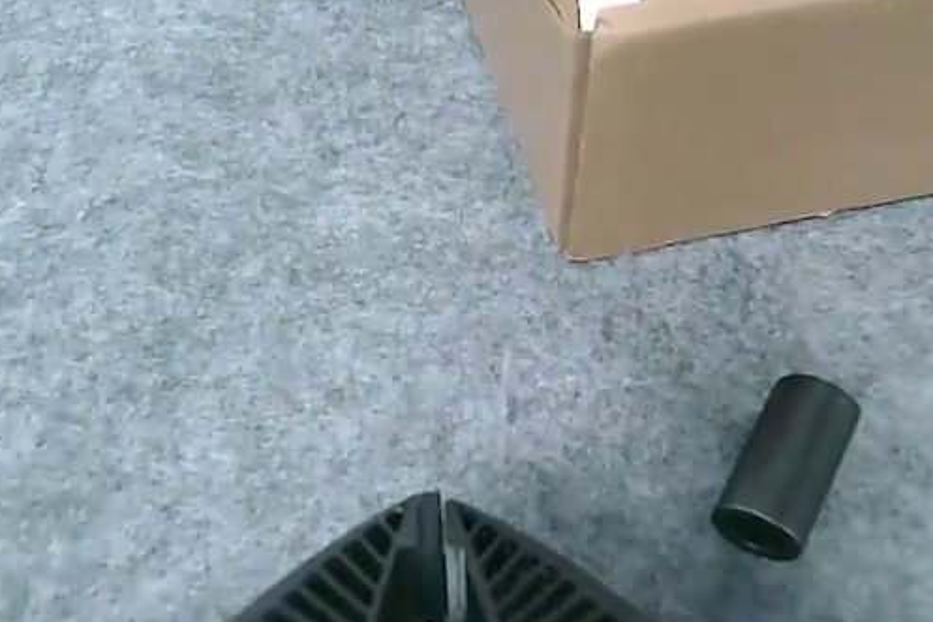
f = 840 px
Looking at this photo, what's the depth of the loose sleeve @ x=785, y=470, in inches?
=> I'd say 6.4 inches.
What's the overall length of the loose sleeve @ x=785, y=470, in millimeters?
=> Best guess, 38 millimeters.
